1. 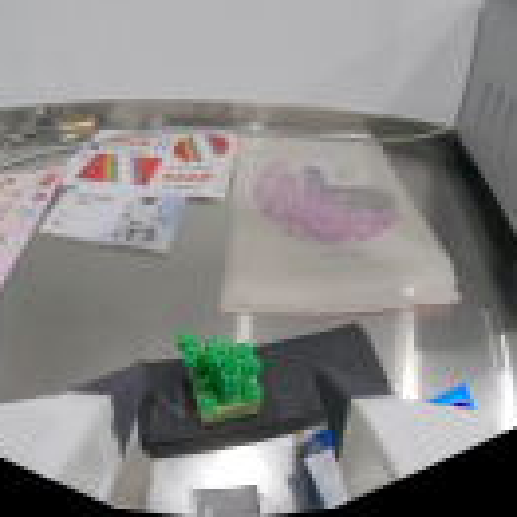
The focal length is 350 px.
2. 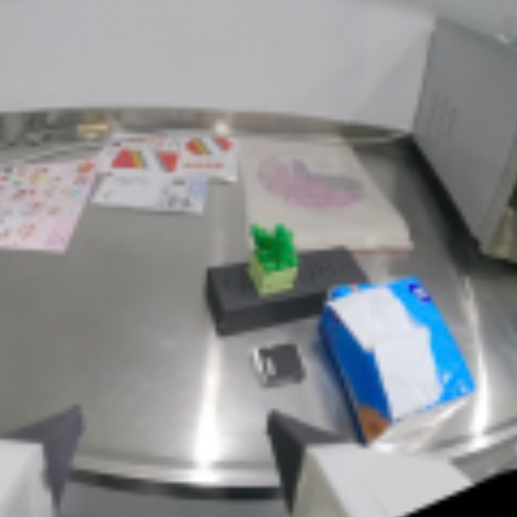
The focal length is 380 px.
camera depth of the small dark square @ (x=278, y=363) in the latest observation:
31 cm
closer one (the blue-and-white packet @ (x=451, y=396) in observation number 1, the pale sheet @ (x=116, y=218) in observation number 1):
the blue-and-white packet
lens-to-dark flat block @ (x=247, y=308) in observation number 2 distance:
32 cm
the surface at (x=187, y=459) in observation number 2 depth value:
24 cm
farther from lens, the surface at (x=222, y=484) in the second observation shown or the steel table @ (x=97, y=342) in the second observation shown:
the steel table @ (x=97, y=342) in the second observation shown
